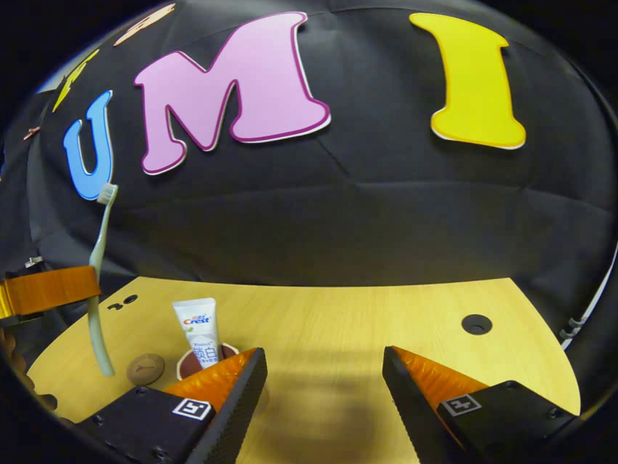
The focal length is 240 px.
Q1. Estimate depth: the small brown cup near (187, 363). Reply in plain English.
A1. In camera coordinates, the small brown cup near (187, 363) has a depth of 19 cm.

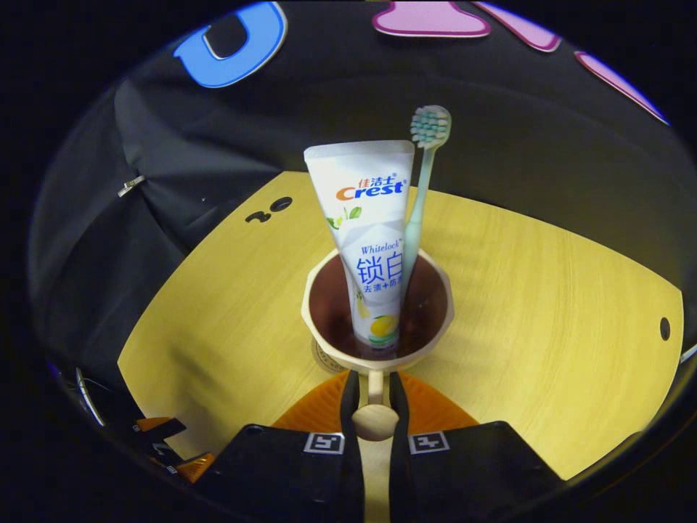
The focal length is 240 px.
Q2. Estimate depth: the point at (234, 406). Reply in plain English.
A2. In camera coordinates, the point at (234, 406) has a depth of 23 cm.

